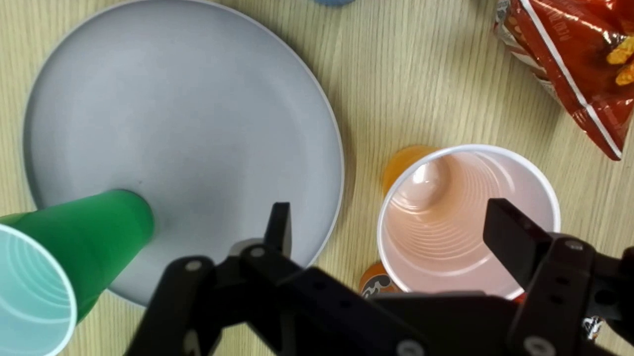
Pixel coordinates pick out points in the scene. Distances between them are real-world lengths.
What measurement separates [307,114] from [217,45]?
0.089 m

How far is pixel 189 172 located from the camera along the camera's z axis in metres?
0.312

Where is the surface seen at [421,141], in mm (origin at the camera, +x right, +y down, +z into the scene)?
(84, -30, 300)

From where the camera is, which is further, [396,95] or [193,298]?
[396,95]

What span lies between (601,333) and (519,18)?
0.291 meters

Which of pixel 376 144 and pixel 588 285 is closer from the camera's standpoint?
pixel 588 285

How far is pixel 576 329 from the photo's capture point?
0.075 meters

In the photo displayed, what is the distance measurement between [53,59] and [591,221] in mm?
460

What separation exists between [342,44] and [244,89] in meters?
0.086

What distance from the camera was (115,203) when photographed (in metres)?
0.284

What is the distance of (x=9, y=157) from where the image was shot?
317 millimetres

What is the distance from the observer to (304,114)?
11.61 inches

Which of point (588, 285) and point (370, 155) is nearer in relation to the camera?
point (588, 285)

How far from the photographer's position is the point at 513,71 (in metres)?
0.285

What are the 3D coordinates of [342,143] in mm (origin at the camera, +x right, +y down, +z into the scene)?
(18, -28, 291)

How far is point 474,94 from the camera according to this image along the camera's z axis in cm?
29.0

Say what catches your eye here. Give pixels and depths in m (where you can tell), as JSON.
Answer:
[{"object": "upright orange cup", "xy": [441, 237]}, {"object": "green cup", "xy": [106, 224], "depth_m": 0.255}, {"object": "grey plate", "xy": [188, 109], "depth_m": 0.300}]

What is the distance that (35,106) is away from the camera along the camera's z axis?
301 millimetres
